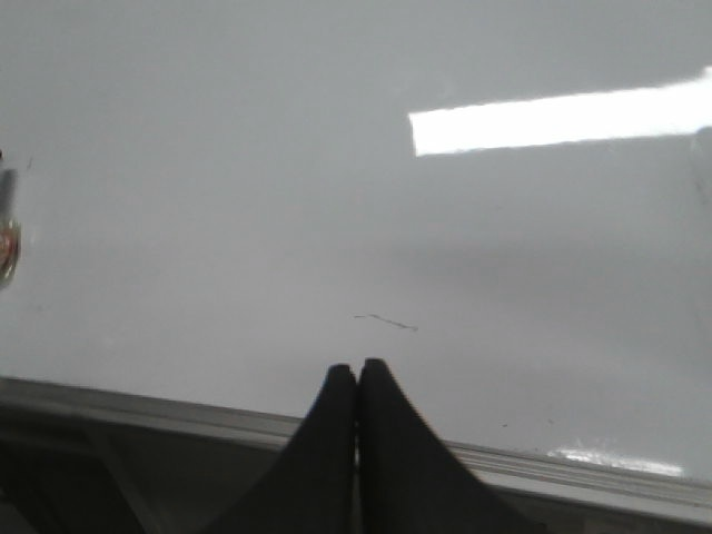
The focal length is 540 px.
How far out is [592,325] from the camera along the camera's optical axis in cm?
27.5

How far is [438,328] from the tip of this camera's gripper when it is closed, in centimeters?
18.2

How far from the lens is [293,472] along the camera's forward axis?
74 mm

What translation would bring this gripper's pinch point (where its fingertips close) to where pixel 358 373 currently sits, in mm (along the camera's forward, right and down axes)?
(171, -2, 30)

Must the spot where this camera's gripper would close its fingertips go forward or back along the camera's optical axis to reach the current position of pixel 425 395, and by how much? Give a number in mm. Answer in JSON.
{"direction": "forward", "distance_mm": 173}

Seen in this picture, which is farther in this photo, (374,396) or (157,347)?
(157,347)

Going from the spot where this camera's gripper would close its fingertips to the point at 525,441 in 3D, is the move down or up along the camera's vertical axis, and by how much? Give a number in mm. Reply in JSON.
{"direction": "down", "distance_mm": 61}

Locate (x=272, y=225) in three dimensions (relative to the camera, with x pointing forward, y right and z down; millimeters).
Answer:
(333, -54, -19)

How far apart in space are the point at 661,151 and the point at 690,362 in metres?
0.106

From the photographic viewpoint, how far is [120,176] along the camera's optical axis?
0.371 m

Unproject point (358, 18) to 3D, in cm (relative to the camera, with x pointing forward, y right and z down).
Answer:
(34.5, -0.1, -14.9)

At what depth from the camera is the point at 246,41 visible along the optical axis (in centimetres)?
36.5

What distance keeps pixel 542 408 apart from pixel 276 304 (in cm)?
15.6

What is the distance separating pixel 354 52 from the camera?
34.1 cm

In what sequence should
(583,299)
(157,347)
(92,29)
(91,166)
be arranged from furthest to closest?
(92,29)
(91,166)
(157,347)
(583,299)

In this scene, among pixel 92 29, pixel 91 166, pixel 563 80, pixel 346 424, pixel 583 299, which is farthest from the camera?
pixel 92 29

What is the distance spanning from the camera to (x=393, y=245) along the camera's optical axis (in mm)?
311

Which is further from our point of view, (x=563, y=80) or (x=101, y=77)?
(x=101, y=77)

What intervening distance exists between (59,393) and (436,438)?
0.335 m

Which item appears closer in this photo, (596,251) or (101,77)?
(596,251)

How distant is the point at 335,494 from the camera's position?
0.069 metres

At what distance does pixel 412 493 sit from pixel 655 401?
23.8cm

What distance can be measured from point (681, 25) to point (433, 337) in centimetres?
21.2

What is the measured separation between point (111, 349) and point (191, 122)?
0.509 feet

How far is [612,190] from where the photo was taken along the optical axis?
285 mm

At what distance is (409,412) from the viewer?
0.298ft

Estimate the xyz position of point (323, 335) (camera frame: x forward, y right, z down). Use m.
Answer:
(0.311, -0.021, 0.046)
